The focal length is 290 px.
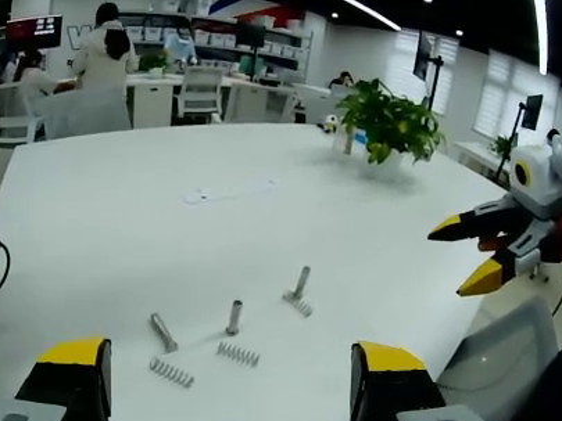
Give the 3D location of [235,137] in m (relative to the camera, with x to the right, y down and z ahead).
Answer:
(-0.176, -0.287, 1.117)

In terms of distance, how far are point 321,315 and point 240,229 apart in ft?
0.79

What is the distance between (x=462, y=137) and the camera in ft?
15.57

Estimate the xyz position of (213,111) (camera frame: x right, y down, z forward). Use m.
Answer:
(-0.727, -1.099, 3.039)

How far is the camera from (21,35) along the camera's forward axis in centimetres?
166.0

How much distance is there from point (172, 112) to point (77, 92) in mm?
2037

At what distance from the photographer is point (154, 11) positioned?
406.4cm

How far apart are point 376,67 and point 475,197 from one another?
5.83 meters

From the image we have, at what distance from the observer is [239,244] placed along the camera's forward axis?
52.7 cm

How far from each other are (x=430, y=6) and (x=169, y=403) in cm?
637.7

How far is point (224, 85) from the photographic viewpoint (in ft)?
9.89

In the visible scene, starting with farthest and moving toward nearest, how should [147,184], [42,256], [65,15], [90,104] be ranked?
[65,15], [90,104], [147,184], [42,256]

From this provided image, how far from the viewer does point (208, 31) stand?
15.781 ft

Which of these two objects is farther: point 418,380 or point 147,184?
point 147,184

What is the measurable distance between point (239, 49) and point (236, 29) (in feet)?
5.48

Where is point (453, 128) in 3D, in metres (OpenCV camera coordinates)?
(3.405, -1.566, 4.846)

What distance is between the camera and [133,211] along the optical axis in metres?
0.55

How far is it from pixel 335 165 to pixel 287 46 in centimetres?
604.9

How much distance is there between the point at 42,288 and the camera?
31.4 centimetres

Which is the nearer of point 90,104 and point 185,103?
point 90,104

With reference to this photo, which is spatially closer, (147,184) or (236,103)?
(147,184)

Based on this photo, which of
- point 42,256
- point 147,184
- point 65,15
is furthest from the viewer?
point 65,15

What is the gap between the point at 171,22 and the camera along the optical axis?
172.35 inches
